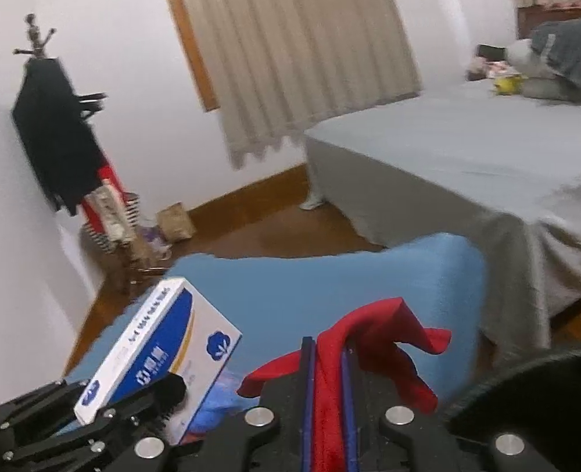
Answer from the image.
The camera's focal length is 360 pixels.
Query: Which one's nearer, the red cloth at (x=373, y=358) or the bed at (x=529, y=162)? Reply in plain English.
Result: The red cloth, by the look of it.
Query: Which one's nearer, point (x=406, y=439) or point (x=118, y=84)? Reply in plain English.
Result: Point (x=406, y=439), by the look of it.
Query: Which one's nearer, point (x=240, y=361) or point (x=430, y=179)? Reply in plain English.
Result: Point (x=240, y=361), by the look of it.
